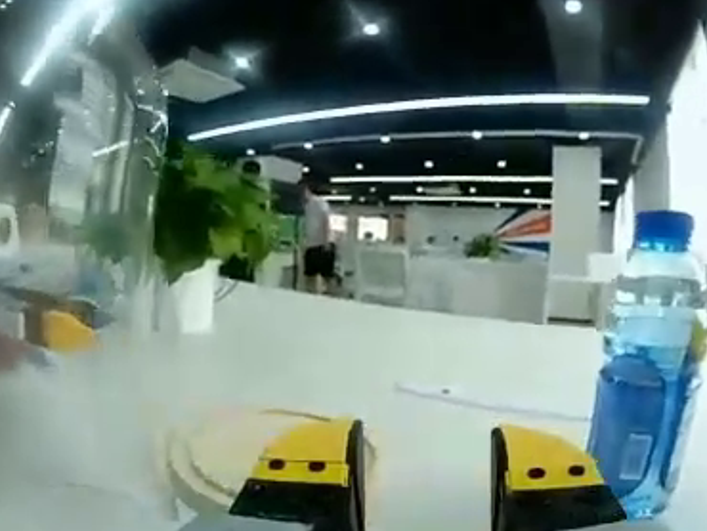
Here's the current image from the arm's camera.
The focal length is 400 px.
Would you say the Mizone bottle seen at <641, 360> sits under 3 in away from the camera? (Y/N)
N
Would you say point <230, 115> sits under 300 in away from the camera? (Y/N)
Y
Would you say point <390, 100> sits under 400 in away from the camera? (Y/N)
Y
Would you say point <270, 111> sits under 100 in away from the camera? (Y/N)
N
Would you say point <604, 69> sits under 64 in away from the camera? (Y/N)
N
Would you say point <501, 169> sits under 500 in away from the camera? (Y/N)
Y
